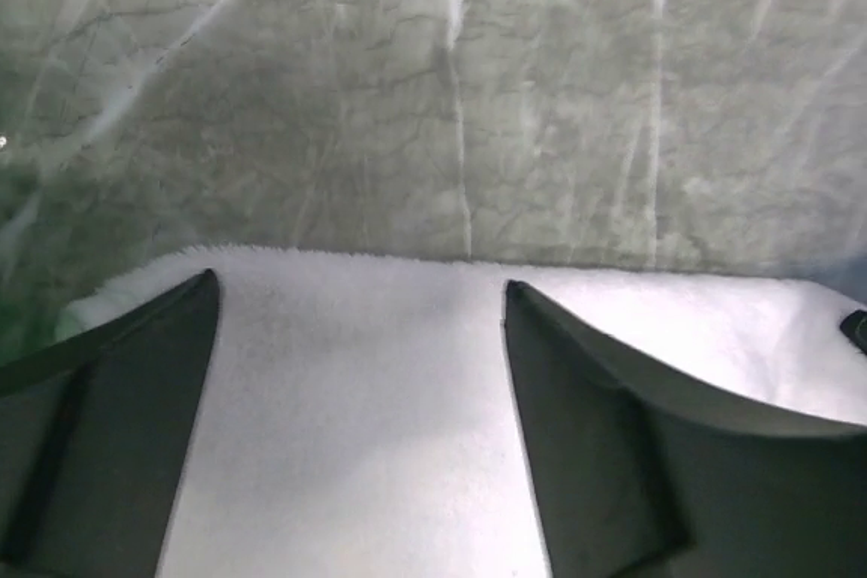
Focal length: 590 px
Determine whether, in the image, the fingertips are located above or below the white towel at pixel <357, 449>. above
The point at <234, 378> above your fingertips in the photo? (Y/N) N
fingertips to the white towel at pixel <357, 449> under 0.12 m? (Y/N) Y
